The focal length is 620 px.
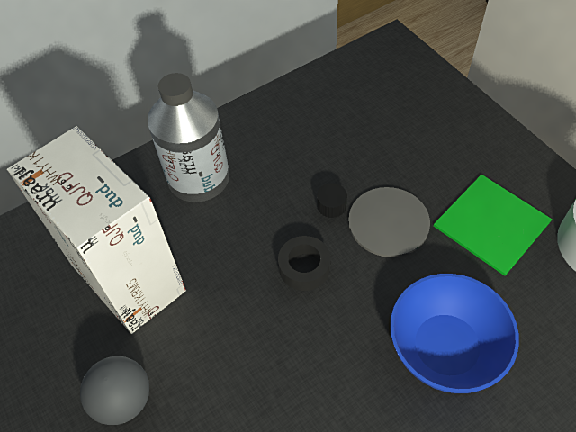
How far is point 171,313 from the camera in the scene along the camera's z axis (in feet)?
1.985

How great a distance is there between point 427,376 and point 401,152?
0.267 meters

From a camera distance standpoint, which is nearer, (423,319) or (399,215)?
(423,319)

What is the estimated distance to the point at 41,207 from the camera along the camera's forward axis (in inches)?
18.99

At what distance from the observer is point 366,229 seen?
644 millimetres

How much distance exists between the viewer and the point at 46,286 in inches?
24.68

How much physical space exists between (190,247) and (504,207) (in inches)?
13.12

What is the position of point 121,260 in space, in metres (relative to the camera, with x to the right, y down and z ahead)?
(-0.135, 0.036, 0.509)

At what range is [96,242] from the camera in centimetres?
47.2

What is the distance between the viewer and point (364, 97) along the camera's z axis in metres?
0.753

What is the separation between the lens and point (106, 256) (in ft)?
1.612

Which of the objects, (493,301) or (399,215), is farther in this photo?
(399,215)

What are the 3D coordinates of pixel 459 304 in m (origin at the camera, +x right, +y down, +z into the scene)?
(0.163, 0.084, 0.585)

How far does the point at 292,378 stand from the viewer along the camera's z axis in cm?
56.4

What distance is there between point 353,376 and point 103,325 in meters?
0.243

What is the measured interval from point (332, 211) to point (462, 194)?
0.143m
